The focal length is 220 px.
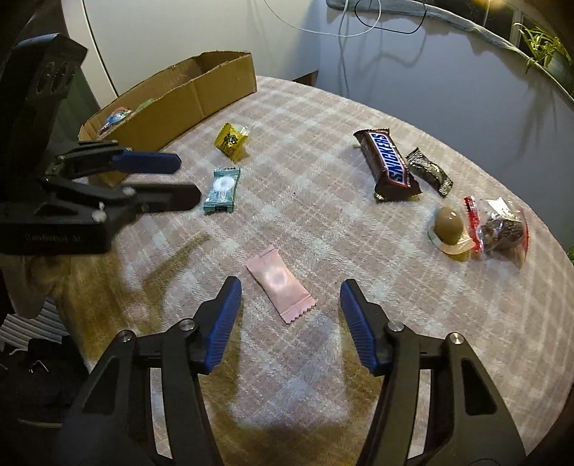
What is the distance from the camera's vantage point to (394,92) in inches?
20.76

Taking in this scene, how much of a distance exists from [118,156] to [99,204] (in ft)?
0.246

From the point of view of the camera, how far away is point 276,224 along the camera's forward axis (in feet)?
0.525

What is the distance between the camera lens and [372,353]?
2.56 inches

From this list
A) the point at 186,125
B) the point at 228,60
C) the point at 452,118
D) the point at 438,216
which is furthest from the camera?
the point at 452,118

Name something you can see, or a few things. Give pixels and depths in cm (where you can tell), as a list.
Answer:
- pink packet [281, 290]: 13.1 cm
- dark small packet [429, 172]: 16.7 cm
- pink checked cloth [323, 214]: 16.2 cm
- brown chocolate egg [451, 229]: 13.4 cm
- red-edged bag [502, 229]

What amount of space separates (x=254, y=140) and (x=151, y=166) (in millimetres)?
108

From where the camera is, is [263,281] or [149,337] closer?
[149,337]

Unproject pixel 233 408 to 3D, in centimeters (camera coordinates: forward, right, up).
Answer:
(9.4, -3.2, -10.7)

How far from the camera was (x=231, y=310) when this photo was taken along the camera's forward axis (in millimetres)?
97

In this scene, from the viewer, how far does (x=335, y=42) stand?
1.696 ft

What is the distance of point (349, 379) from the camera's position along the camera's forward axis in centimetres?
10.0

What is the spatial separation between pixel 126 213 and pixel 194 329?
68 mm

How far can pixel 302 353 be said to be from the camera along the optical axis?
0.365 ft

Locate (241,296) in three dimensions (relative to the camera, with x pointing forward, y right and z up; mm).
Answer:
(126, -28, -42)

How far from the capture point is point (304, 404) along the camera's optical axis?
9.4 cm

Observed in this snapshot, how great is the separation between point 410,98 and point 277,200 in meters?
0.615

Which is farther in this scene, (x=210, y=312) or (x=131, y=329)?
(x=131, y=329)
